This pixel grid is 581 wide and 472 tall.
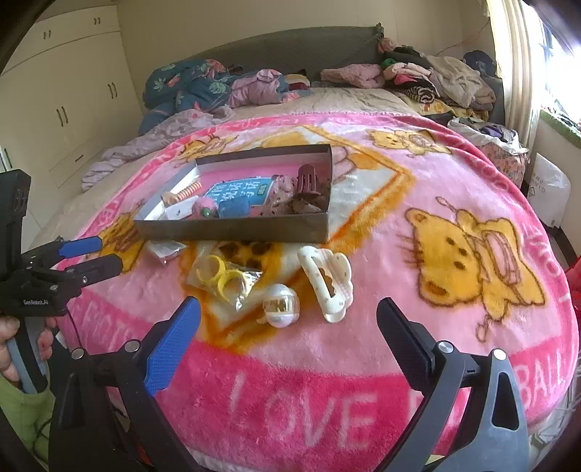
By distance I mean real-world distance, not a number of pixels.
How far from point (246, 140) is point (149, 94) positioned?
117.8 centimetres

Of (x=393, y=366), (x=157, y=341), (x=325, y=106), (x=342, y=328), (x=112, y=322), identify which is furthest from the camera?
(x=325, y=106)

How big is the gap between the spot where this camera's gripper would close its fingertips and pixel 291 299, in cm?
5.6

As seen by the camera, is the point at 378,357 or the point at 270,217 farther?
the point at 270,217

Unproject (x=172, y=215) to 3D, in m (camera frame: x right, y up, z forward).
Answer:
(-0.189, 0.038, 0.329)

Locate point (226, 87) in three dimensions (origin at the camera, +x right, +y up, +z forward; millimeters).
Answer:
(-382, 941, 1119)

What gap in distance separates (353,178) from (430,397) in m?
0.350

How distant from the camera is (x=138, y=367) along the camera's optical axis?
55 mm

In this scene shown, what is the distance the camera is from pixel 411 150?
0.419 m

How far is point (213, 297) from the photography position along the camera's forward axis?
9.11 inches

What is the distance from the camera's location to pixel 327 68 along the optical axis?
1.505 meters

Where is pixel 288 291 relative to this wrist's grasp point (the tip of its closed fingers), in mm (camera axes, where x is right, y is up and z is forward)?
(-1, -8, 57)

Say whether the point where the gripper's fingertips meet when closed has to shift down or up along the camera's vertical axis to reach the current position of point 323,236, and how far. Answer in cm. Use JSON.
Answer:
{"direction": "up", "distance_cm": 3.9}

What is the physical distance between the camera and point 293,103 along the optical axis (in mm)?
1047

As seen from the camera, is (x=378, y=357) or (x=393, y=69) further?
(x=393, y=69)

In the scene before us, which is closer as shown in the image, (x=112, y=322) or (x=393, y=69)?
(x=112, y=322)

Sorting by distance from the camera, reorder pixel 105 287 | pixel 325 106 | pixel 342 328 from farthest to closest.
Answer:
pixel 325 106
pixel 105 287
pixel 342 328

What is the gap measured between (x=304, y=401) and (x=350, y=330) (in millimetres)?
73

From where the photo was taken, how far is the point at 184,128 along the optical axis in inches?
34.26

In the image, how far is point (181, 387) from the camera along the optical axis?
0.161 metres

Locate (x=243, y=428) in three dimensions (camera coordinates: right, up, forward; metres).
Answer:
(-0.038, -0.158, 0.133)

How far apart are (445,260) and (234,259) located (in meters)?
0.248

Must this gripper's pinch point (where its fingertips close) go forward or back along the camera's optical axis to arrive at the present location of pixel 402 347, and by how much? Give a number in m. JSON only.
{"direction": "back", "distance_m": 0.052}

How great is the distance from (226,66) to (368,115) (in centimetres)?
177.2

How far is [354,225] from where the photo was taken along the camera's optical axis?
268 millimetres

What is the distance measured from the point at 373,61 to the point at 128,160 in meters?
1.962

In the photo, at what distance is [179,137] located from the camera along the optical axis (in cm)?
84.4
